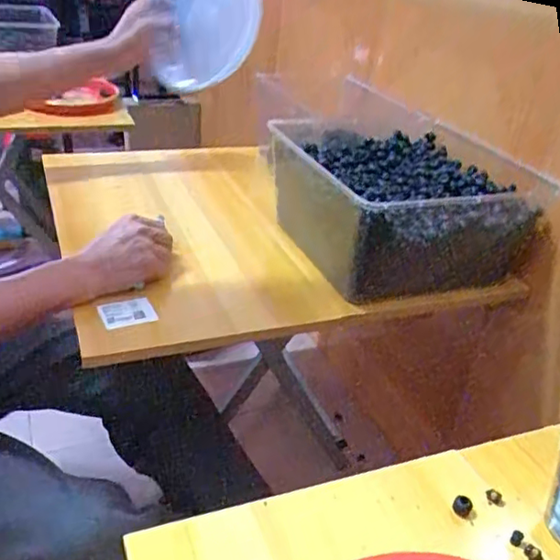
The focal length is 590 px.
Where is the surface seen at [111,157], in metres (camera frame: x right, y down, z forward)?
(-0.321, -0.233, 1.125)

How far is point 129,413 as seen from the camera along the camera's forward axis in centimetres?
88.6

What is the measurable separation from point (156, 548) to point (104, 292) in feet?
1.166

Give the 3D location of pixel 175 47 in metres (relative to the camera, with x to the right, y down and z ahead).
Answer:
(-0.226, -0.501, 1.292)

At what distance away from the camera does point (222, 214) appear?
4.008 feet

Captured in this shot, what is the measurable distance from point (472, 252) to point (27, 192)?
1.377 metres

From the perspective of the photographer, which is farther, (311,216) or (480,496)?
(311,216)

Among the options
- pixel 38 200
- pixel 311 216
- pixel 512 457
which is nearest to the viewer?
pixel 512 457

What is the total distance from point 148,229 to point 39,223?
1.240 meters

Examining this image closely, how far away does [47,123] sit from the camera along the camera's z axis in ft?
4.407

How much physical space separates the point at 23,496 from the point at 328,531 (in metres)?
0.366

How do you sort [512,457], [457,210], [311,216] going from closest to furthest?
1. [512,457]
2. [457,210]
3. [311,216]

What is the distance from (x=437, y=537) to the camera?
465 millimetres

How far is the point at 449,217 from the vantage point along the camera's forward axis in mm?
713

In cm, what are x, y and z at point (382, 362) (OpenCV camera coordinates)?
(18.9, 15.2, 108.3)

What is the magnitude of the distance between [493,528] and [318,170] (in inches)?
18.81

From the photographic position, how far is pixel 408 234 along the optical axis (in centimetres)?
70.8

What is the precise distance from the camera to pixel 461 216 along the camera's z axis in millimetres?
720

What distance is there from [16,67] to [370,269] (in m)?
0.748

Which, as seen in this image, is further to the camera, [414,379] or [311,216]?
[414,379]

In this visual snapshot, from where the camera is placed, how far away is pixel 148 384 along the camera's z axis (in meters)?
0.866

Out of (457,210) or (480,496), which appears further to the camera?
(457,210)

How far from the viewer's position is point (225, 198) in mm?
1188
